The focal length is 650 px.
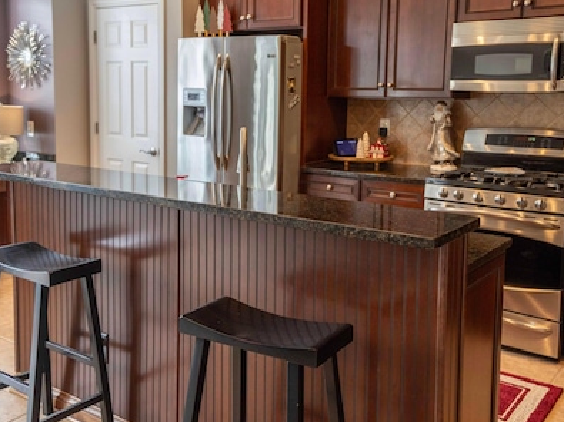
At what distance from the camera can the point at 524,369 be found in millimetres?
3364

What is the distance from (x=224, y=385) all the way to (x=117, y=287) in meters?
0.63

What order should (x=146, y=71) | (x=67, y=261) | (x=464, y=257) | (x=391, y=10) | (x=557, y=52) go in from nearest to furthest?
(x=464, y=257), (x=67, y=261), (x=557, y=52), (x=391, y=10), (x=146, y=71)

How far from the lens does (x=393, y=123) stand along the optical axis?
4.52 meters

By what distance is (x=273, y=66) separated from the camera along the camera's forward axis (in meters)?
4.08

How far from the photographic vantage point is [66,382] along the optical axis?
2.91m

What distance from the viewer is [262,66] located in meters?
4.13

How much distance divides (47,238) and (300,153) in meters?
1.90

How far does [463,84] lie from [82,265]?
97.2 inches

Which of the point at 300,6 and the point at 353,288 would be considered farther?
the point at 300,6

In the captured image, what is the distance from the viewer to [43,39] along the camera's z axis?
4988mm

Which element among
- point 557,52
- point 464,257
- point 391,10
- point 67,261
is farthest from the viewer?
point 391,10

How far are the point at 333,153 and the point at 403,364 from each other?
112 inches

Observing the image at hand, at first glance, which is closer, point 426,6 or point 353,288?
point 353,288

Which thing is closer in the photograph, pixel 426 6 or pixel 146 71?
pixel 426 6

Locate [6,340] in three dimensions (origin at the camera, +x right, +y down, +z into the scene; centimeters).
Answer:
(-153, 72, 373)

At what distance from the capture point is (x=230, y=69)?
14.0 ft

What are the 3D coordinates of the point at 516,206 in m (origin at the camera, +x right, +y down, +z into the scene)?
(1.24, -0.03, 3.42)

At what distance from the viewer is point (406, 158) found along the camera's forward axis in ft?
14.8

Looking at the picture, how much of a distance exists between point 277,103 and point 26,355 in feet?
6.68

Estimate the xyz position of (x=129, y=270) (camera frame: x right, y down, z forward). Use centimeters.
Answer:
(-59, 23, 257)

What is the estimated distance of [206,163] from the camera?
4478mm

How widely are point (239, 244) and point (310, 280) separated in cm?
30
